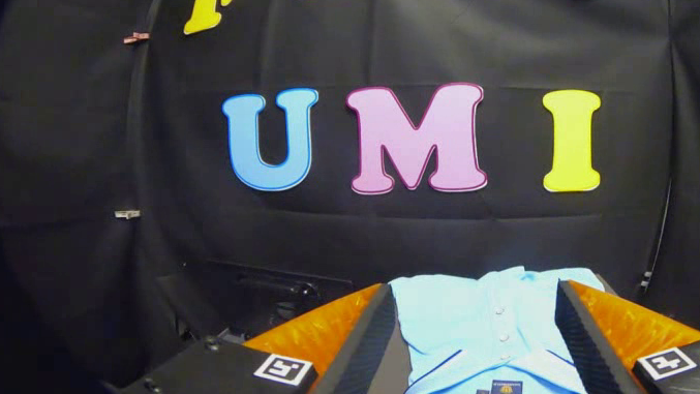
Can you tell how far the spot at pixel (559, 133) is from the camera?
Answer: 720 mm
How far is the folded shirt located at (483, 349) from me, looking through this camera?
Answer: 313 mm
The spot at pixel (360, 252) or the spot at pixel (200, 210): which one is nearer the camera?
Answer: the spot at pixel (360, 252)
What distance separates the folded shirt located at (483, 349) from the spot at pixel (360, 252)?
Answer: 624 mm
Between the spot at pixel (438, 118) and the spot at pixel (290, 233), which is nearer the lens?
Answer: the spot at pixel (438, 118)
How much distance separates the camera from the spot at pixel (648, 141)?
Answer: 642 mm
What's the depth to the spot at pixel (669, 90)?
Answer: 595 mm
